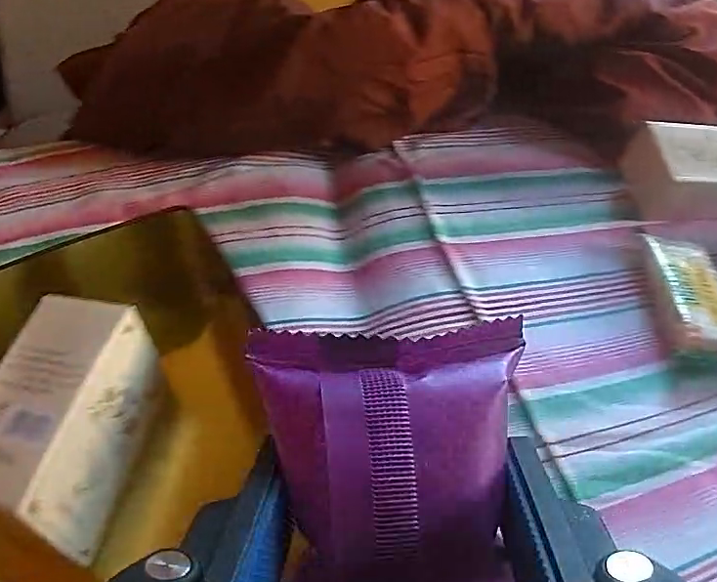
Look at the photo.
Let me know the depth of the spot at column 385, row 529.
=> Depth: 9.5 centimeters.
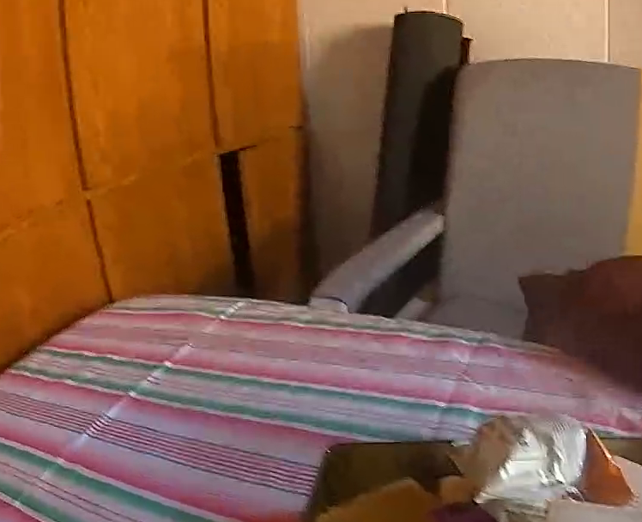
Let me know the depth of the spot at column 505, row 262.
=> Depth: 103.4 centimeters.
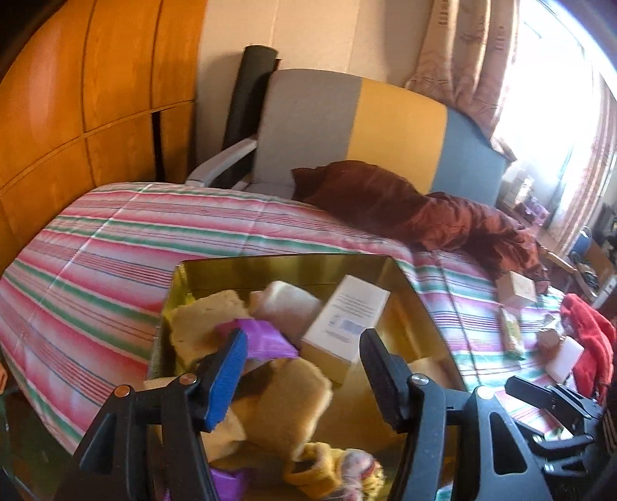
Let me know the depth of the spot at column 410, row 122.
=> Depth: 74.5 centimeters.
